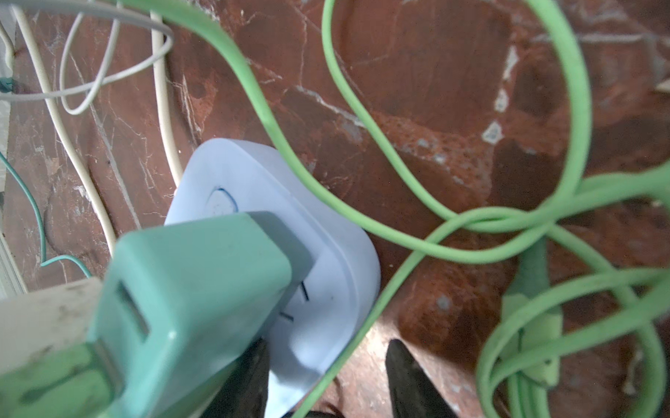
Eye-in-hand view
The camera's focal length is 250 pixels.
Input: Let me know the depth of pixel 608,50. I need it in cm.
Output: 7.1
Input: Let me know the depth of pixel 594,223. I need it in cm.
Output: 7.6
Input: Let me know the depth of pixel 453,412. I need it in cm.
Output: 6.2
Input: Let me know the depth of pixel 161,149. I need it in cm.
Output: 16.4
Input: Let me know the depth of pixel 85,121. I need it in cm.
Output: 20.8
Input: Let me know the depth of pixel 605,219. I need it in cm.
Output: 7.5
